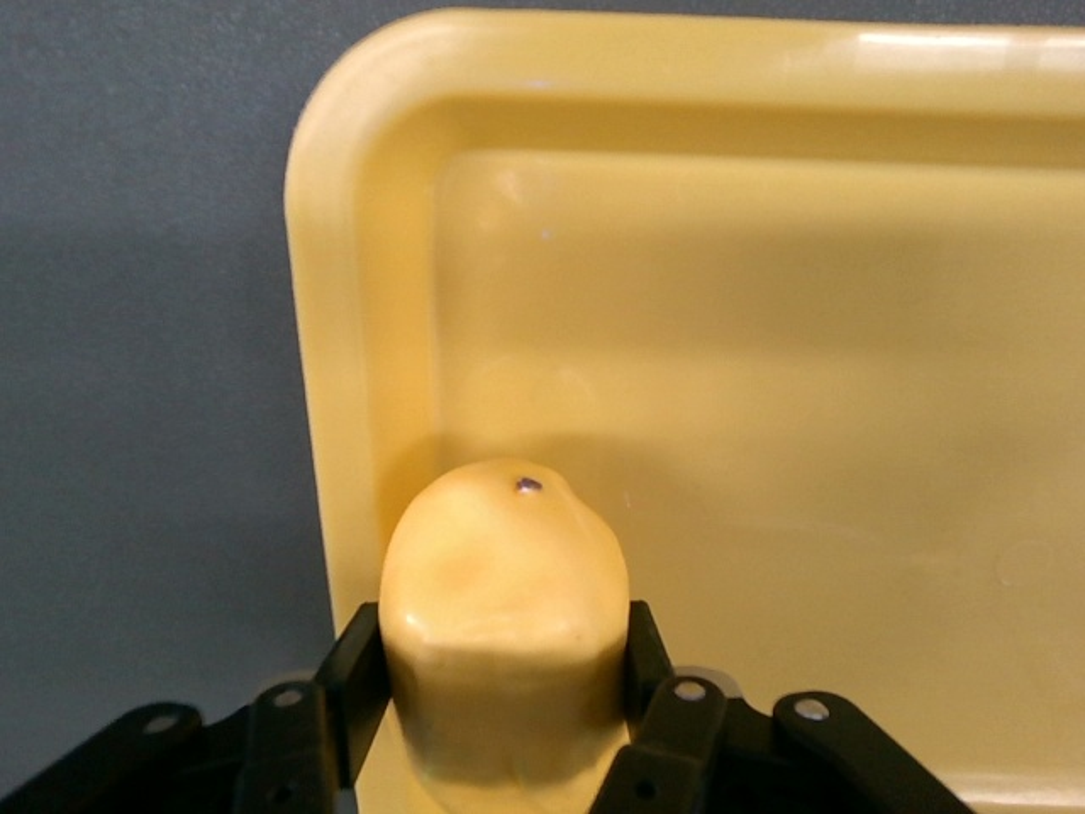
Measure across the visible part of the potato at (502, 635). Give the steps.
Real span ≈ 5.0 cm
Edges: (382, 635), (628, 635)
Apparent span = 628 - 382 = 246 px
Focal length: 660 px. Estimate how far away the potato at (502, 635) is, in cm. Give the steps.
Depth = focal length × real span / apparent span = 660 × 5.0 / 246 = 13.4 cm
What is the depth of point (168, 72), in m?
0.15
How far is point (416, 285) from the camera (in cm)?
15.6
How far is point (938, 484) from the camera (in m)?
0.18
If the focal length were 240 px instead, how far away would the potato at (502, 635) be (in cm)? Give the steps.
Depth = focal length × real span / apparent span = 240 × 5.0 / 246 = 4.9 cm
